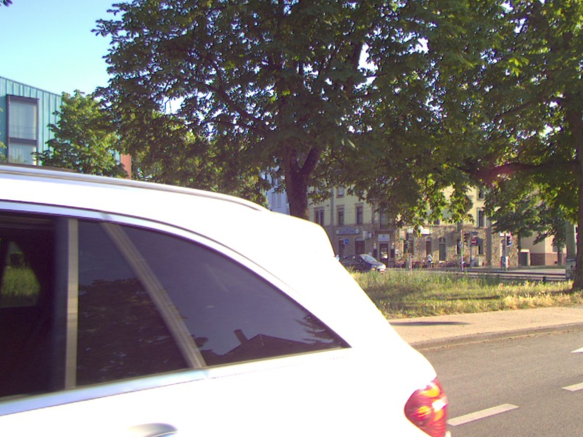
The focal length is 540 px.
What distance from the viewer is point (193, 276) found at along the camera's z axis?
7.42 ft

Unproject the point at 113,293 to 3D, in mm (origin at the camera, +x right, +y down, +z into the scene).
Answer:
(-872, 350, 2559)

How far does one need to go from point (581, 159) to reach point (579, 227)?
1.84m

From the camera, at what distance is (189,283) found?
220 cm

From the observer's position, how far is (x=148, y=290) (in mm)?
2608

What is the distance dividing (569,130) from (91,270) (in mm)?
16585

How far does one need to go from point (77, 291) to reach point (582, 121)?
16.1m

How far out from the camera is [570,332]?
28.9 feet

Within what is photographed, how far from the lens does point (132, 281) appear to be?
2.61 metres

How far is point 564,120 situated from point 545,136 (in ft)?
8.91

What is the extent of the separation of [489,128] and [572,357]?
12.5 m

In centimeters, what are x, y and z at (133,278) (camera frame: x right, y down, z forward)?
(-77, 28, 256)

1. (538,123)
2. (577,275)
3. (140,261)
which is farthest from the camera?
(538,123)

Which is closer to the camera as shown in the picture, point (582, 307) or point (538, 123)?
point (582, 307)

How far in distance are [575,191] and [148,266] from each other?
631 inches

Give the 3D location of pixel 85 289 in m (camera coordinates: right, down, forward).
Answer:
(-0.98, 0.32, 2.47)

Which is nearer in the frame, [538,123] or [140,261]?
[140,261]

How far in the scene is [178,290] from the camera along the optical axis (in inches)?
103

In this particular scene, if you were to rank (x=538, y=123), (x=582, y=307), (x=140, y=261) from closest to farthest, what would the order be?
(x=140, y=261)
(x=582, y=307)
(x=538, y=123)

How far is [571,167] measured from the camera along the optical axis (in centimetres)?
1612

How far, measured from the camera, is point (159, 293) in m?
2.57

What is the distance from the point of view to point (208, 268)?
5.90 feet
